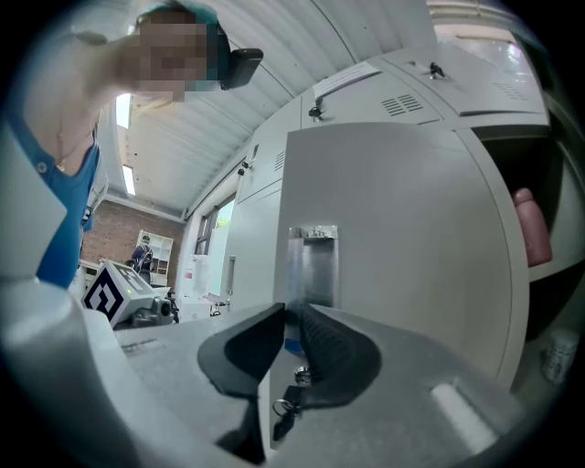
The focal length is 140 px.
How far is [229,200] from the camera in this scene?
267.3 centimetres

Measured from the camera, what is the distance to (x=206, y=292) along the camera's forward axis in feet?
4.087

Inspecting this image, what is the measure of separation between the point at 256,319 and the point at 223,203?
324.7cm

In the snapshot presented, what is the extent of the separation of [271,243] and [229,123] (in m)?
2.047

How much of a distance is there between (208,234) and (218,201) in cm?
79.1

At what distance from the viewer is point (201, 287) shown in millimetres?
1210

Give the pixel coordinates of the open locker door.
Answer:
(392,228)

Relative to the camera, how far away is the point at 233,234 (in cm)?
40.6

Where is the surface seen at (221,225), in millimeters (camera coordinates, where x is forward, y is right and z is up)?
(2636, -1476, 185)

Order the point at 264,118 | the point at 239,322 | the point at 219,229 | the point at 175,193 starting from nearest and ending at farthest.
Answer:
the point at 239,322, the point at 264,118, the point at 219,229, the point at 175,193

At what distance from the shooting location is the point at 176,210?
11.824 feet

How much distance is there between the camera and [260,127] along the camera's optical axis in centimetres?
56.0

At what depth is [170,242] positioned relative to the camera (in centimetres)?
336.5

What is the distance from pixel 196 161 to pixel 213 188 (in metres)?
0.645

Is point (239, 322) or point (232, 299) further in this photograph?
point (232, 299)

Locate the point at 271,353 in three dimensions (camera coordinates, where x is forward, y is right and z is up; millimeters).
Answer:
(79, -16, -84)

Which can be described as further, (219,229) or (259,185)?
(219,229)

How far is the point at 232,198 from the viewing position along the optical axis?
258.9cm
